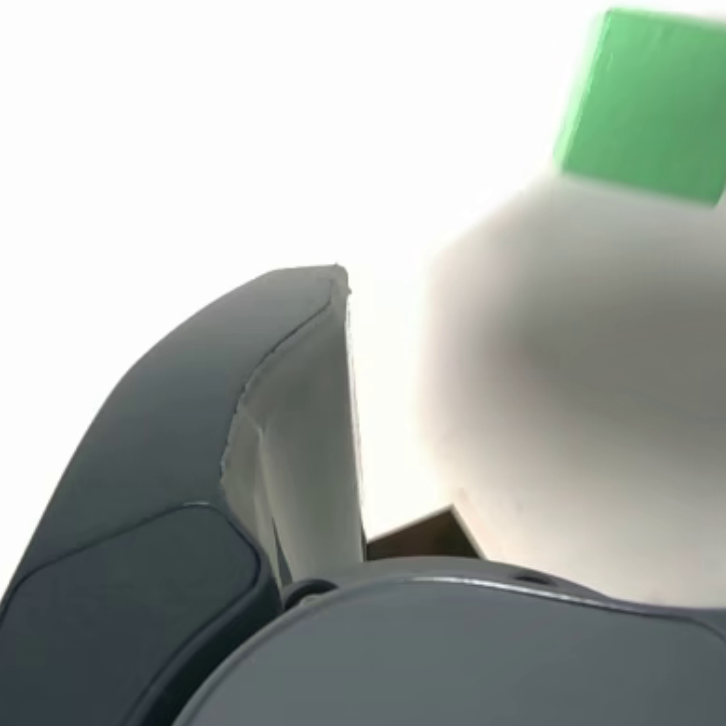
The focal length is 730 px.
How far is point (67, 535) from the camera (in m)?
0.073
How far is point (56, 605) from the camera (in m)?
0.066
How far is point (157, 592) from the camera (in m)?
0.066
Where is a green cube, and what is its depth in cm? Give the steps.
Location: (669, 92)
Edges: (646, 188), (684, 17)
Apparent size = √((684 - 646)² + (188 - 17)²) = 175 px
Real size ≈ 3.9 cm
Distance from the camera = focal length · real size / apparent size = 730 · 3.9 / 175 = 16.3 cm
